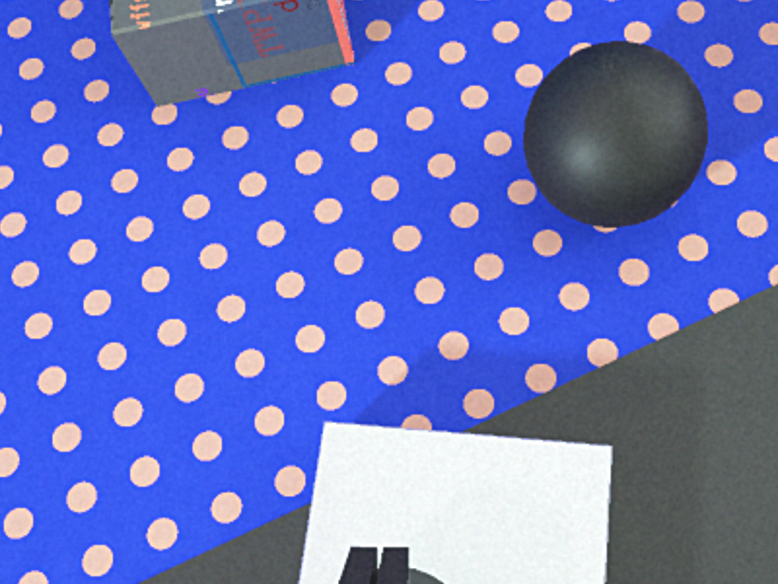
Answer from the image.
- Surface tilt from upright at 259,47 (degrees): 0°
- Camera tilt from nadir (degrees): 25°
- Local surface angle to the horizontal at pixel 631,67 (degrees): 13°
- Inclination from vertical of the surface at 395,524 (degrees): 90°
